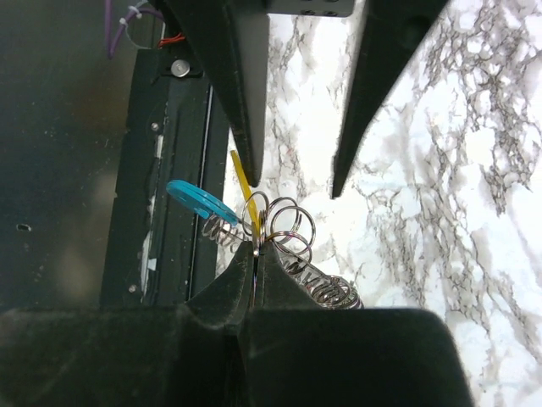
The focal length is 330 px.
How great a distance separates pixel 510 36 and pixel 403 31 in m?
0.550

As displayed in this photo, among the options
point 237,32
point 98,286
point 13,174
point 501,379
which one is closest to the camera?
point 237,32

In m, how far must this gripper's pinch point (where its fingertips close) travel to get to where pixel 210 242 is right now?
0.331

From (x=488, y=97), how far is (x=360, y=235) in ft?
0.909

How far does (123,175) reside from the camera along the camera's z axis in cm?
49.3

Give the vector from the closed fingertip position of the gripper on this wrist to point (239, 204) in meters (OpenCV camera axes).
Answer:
(-0.042, -0.020, 0.323)

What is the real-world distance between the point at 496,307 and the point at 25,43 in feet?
2.695

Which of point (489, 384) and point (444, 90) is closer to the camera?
point (489, 384)

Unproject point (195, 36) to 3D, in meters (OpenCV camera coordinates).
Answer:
(-0.025, -0.053, 0.105)

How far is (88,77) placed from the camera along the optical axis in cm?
53.3

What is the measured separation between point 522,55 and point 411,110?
18.7 cm

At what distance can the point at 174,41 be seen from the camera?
527 millimetres

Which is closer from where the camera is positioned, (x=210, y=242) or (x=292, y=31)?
(x=210, y=242)

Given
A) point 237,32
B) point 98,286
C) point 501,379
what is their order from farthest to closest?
point 98,286 > point 501,379 > point 237,32

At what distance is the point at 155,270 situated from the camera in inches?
18.23

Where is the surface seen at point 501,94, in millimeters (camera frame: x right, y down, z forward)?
(330, -160, 475)

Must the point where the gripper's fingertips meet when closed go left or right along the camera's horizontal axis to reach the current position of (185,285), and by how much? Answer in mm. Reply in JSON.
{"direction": "left", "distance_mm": 114}

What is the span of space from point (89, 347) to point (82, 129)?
574mm

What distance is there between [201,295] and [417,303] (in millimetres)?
410

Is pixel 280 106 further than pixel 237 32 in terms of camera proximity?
Yes

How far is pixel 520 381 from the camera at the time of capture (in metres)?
0.400

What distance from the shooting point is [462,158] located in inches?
18.15

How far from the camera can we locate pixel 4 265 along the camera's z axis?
479 mm

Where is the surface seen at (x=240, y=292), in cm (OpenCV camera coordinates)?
(-0.9, 2.3, 8.9)

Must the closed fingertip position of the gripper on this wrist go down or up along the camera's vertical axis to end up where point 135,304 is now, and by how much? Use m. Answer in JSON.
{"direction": "down", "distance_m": 0.116}

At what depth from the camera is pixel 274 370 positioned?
0.099 ft

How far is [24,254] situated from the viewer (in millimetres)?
480
